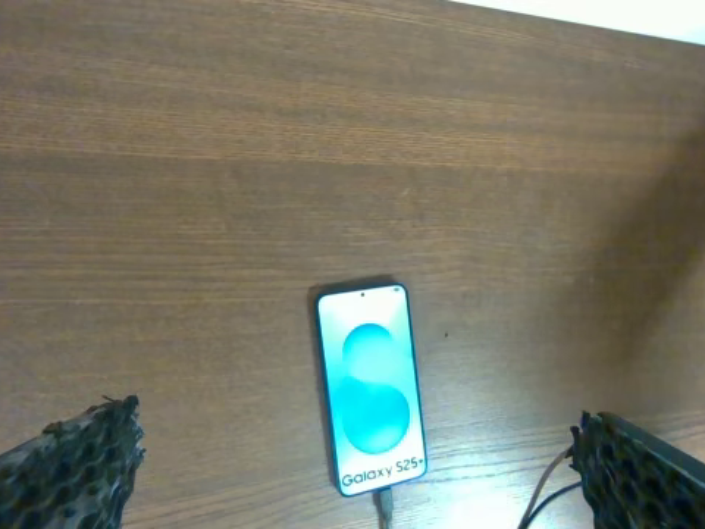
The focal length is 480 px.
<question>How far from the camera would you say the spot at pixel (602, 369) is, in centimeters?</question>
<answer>45.3cm</answer>
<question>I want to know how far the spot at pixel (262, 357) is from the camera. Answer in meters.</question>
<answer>0.357m</answer>
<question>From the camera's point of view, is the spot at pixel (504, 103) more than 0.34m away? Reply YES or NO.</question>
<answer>YES</answer>
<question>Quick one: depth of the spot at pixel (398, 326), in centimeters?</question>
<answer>37.9cm</answer>
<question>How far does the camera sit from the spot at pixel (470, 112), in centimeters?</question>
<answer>41.9cm</answer>
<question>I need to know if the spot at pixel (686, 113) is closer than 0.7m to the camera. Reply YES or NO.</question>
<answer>YES</answer>
